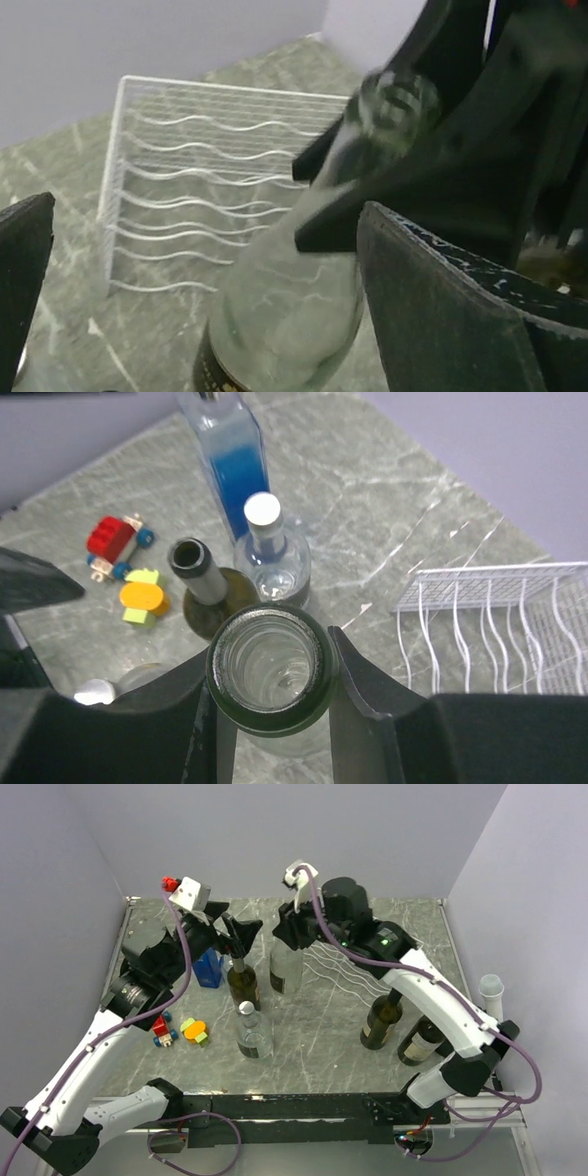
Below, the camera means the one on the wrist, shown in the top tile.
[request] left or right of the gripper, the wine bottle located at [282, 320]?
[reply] Right.
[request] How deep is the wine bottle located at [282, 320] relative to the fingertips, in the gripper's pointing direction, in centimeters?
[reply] 1.6 centimeters.
